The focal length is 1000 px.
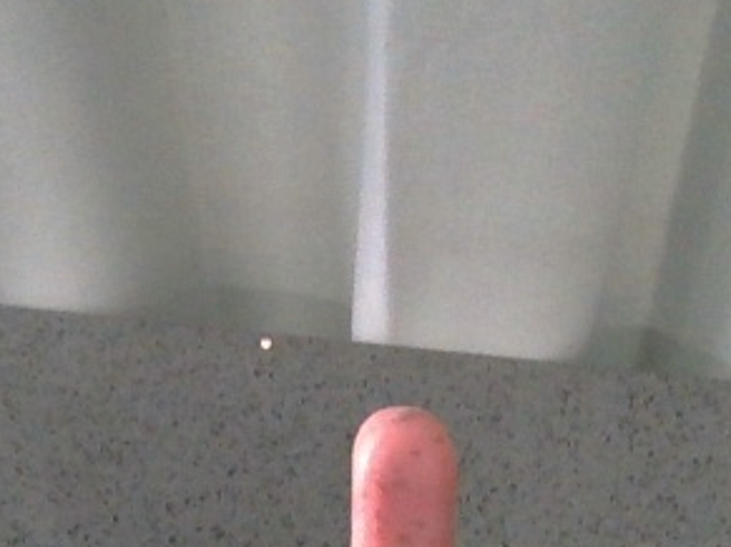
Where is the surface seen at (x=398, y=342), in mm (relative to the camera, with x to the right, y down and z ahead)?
(12, 28, 401)

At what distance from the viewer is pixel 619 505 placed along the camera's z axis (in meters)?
0.34

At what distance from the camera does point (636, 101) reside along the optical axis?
32.9cm

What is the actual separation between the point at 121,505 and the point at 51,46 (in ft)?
0.53

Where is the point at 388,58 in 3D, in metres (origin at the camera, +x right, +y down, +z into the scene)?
(0.006, -0.064, 0.315)

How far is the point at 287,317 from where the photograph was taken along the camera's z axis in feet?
1.47

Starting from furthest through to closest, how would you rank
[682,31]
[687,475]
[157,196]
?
1. [157,196]
2. [687,475]
3. [682,31]

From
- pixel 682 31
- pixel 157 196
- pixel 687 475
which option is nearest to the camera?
pixel 682 31

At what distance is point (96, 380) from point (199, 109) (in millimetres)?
114

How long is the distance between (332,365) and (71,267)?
118 mm

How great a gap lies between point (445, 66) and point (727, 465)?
0.17 meters

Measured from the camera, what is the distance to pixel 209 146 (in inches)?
15.89

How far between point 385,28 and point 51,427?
192 mm

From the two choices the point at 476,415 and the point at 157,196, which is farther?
the point at 157,196

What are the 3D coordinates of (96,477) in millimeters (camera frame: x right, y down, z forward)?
(-98, 74, 352)

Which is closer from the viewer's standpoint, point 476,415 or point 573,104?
point 573,104

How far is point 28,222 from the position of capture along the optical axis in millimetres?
394

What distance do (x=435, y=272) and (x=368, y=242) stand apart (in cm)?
2.7

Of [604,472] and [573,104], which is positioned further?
[604,472]

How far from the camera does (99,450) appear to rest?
362 millimetres

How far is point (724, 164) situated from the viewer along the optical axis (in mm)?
360

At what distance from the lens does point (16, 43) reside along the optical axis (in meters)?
0.34

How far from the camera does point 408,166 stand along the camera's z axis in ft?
1.12
